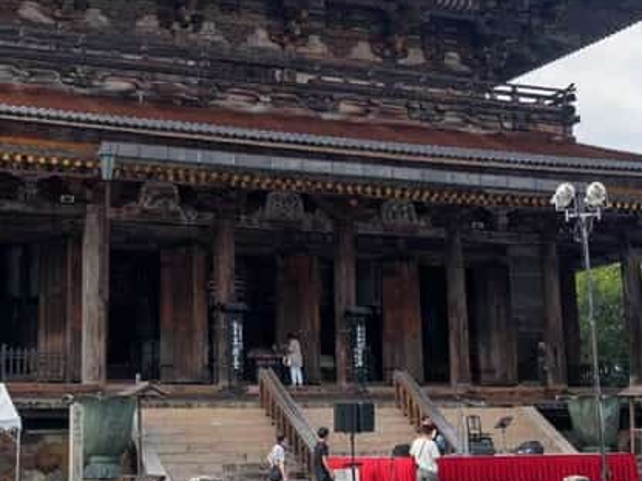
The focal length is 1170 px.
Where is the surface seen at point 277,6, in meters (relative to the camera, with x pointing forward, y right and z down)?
(25.59, -0.97, -5.18)

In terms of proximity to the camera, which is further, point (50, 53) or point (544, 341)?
point (544, 341)

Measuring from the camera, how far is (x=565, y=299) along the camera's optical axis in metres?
28.0

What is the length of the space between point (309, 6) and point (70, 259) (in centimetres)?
784

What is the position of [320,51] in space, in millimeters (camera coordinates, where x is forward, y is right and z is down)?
(26022, -18, -4235)

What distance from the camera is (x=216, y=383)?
21.5 meters

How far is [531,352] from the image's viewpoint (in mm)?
27730

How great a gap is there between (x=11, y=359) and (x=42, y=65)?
5.79 metres

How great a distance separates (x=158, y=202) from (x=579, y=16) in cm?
1273

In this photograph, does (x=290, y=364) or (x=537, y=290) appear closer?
(x=290, y=364)

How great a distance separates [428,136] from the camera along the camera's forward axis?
82.3ft

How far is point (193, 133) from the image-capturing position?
20038mm

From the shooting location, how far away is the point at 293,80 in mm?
25091

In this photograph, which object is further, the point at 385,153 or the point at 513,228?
the point at 513,228

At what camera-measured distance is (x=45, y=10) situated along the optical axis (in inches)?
908

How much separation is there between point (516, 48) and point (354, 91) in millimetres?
4999

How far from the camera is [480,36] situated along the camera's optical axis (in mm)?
27728

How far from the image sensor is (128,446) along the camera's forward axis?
722 inches

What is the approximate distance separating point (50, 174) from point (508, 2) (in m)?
12.1

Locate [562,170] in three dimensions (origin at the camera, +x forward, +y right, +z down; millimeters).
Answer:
(23324, 4693, -1394)

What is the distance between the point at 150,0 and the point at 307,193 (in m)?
5.54
